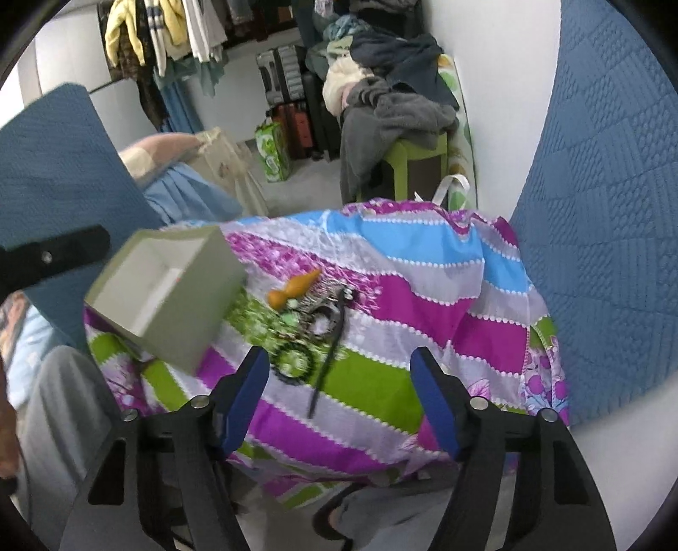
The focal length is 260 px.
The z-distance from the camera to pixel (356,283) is 357 millimetres.
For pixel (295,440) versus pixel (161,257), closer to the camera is pixel (295,440).
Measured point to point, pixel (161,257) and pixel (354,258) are 383 millimetres apart.
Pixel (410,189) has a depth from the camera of 725 millimetres.
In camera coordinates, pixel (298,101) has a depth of 1322 millimetres.
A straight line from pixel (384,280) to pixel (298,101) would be 1522 millimetres long.
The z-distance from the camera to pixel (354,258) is 375 millimetres.
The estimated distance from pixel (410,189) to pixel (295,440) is 713 millimetres.
